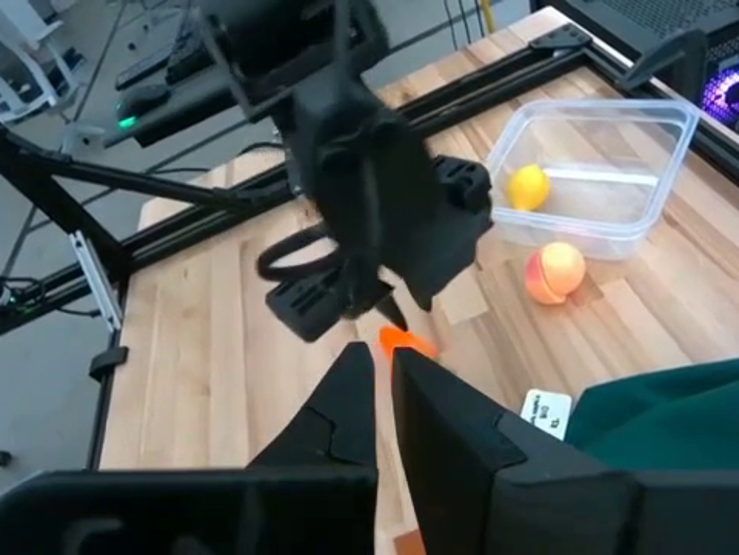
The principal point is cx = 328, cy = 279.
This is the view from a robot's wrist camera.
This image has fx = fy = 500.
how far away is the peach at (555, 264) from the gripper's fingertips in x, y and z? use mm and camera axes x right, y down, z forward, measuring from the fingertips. (197, -33, 336)
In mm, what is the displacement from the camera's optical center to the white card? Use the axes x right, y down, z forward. (183, 107, 409)
